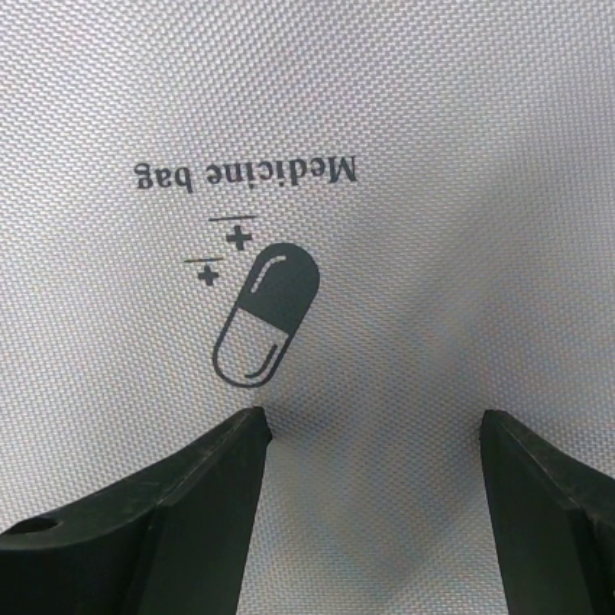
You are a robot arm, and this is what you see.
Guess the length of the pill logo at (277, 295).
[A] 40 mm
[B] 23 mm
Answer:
[A] 40 mm
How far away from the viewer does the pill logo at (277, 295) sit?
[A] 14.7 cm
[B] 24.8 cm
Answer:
[A] 14.7 cm
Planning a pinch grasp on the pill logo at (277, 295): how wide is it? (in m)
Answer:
0.017 m
